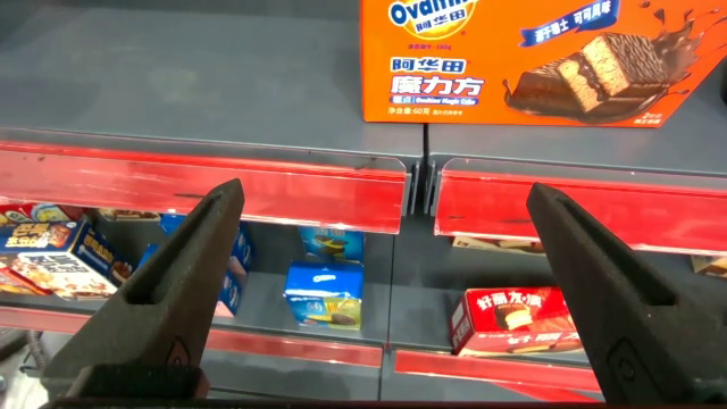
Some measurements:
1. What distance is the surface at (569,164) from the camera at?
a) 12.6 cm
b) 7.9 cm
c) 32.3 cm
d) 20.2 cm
d)
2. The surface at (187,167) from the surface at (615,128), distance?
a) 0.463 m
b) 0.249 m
b)
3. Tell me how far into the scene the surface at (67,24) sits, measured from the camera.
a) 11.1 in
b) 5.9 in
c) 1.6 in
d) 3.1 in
a)
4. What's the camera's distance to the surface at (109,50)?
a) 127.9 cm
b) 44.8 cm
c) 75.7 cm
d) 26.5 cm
d)
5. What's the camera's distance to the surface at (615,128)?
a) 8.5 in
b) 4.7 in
a)
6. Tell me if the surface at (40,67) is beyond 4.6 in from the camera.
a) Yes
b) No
a)
